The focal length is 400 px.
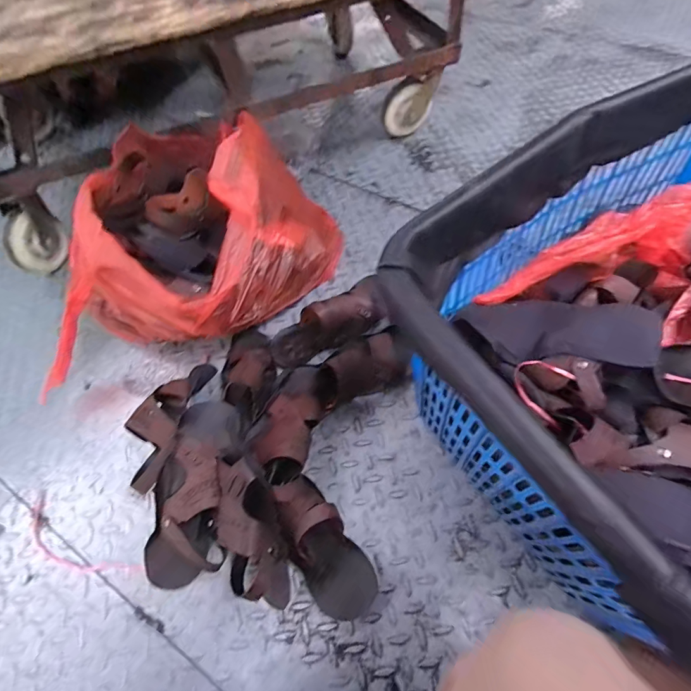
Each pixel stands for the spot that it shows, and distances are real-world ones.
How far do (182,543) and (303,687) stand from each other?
25.8cm

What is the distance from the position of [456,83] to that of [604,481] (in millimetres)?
1207

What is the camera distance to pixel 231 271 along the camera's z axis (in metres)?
0.630

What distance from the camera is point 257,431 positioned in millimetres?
667

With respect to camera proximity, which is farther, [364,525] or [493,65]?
[493,65]

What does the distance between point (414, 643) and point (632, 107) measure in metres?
0.768

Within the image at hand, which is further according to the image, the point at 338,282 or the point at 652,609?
the point at 338,282

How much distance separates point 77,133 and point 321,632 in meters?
1.635

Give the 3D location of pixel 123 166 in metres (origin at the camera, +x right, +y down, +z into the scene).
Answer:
(-0.392, -0.316, 0.698)

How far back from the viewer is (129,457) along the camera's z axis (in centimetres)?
68.4

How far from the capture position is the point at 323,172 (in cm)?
108.4

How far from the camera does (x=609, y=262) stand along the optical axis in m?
0.639

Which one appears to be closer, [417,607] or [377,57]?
[417,607]

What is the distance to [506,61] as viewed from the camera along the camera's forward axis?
1269 millimetres

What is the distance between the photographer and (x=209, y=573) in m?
0.596

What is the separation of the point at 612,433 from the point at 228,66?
3.086 feet

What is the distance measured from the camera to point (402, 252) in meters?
0.415

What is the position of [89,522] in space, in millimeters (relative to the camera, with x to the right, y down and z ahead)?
(-418, 290, 647)

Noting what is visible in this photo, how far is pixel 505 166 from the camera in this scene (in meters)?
0.461

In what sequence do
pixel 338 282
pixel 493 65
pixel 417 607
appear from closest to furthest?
pixel 417 607
pixel 338 282
pixel 493 65

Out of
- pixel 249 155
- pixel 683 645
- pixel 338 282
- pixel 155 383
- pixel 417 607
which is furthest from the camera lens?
pixel 338 282

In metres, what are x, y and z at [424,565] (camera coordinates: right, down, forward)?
(0.118, 0.330, 0.594)

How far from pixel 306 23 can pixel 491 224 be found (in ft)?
4.708
